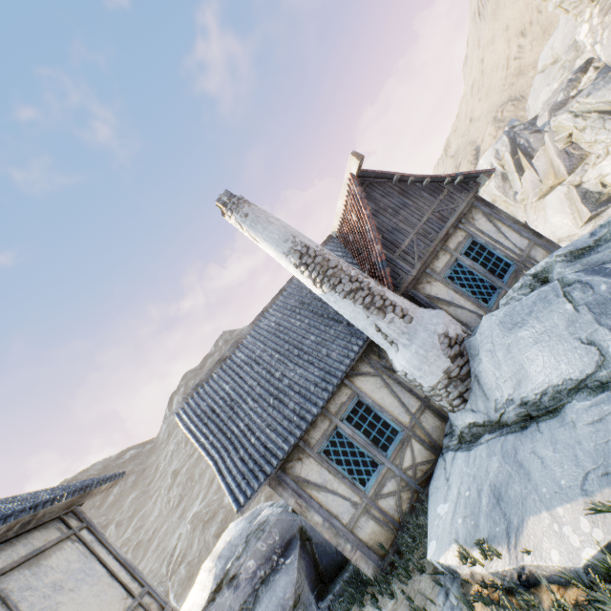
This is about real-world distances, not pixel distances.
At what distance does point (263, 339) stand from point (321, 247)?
11.2 feet

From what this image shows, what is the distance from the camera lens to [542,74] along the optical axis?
3284cm

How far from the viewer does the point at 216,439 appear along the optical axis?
7422 mm

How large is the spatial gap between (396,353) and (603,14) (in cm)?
3420

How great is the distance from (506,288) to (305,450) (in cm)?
625

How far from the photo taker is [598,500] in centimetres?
318

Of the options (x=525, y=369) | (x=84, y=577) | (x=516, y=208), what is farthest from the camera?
(x=516, y=208)

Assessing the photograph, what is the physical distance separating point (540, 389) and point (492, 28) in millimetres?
77950

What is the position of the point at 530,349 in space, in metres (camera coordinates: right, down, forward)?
(3.56, 0.70, 4.84)

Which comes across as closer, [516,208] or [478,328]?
[478,328]

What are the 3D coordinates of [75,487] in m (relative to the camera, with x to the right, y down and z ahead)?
(-4.59, 3.64, 6.11)

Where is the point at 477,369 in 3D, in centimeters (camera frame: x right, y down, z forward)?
(329, 123, 582)

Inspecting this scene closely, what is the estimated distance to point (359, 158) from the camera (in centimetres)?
759

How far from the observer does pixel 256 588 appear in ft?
23.9

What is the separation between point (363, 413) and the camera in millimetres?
7109

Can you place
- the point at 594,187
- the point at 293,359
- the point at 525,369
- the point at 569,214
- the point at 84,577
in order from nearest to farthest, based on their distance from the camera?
1. the point at 525,369
2. the point at 84,577
3. the point at 293,359
4. the point at 594,187
5. the point at 569,214

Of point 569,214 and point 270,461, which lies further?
point 569,214

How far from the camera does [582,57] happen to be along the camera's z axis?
24594 millimetres

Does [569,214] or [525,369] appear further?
[569,214]

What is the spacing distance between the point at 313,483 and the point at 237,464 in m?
1.70

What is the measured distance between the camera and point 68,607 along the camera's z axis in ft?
15.4

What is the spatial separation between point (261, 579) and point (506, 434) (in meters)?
6.69

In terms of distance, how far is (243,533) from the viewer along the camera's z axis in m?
8.95
